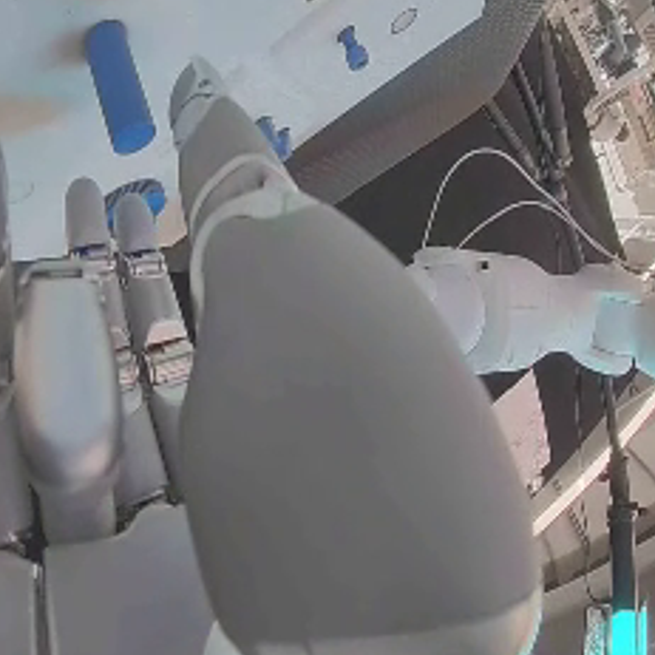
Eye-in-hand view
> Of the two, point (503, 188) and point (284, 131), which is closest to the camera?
point (284, 131)
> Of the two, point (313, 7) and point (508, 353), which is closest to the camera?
point (313, 7)
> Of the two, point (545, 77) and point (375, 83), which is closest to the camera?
point (375, 83)
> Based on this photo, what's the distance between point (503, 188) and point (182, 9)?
86.7 cm
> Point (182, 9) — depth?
12.8 cm
